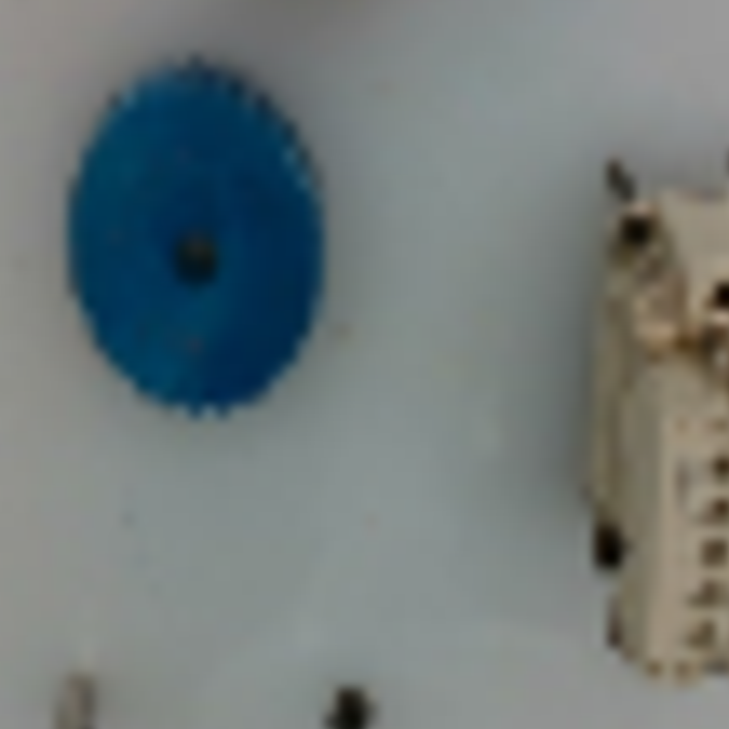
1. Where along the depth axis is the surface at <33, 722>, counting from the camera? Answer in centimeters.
41.7 centimeters from the camera.
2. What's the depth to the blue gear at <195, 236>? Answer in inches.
It's about 12.8 inches away.
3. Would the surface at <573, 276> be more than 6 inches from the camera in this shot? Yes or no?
yes
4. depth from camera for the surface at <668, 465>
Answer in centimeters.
26.3 centimeters, roughly.
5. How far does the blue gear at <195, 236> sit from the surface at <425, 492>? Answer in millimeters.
Around 124 millimeters, point to point.
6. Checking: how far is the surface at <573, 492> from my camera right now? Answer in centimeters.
Approximately 37.1 centimeters.
